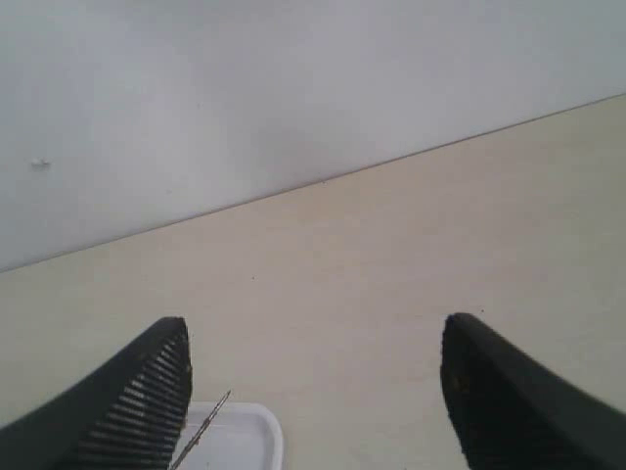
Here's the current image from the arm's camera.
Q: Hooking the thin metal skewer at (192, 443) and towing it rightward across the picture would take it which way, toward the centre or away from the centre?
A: toward the centre
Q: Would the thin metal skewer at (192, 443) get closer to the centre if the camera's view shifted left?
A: yes
